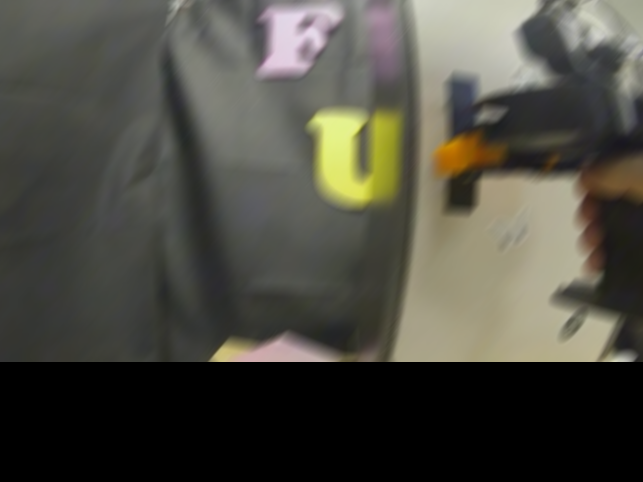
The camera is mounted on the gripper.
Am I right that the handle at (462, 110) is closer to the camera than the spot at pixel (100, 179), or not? yes
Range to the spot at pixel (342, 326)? 94.8 cm
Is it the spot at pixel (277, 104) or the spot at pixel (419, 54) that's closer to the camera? the spot at pixel (419, 54)
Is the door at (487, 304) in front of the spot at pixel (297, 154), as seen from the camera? yes
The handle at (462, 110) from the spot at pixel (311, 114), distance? 77.9 cm
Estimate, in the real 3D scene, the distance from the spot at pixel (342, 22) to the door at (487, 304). 113.0 cm
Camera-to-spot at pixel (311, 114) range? 106.9 cm
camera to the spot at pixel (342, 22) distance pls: 112.8 cm
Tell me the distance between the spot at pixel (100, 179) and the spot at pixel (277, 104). 59.9 cm
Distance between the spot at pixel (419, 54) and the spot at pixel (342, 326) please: 88.5 cm
